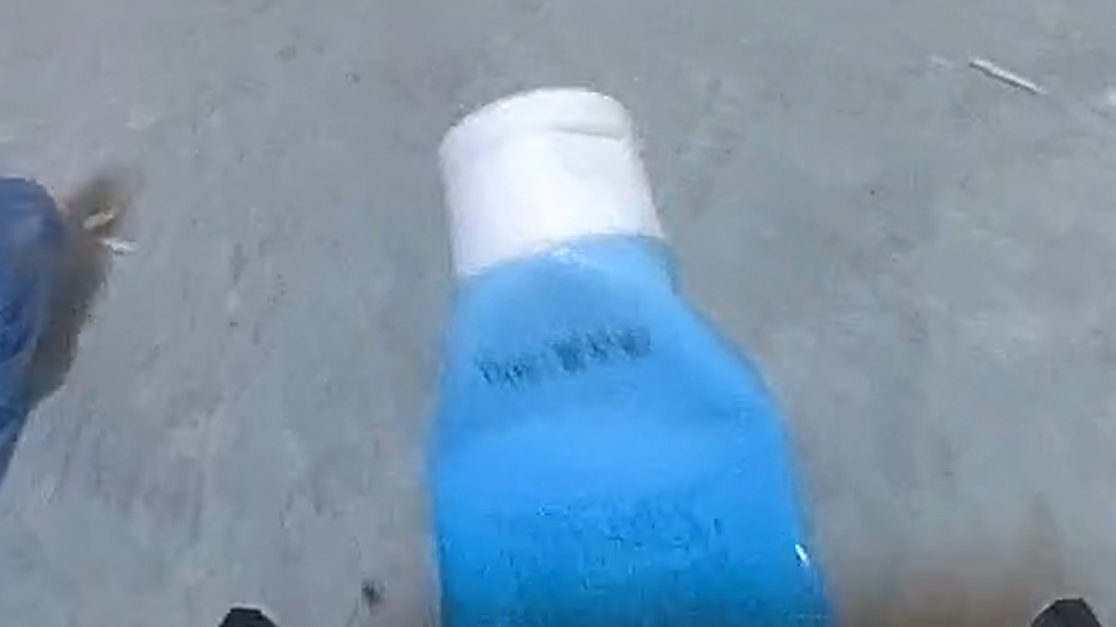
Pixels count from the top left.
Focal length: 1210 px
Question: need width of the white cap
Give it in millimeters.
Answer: 26 millimetres

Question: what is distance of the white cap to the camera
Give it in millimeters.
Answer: 149 millimetres

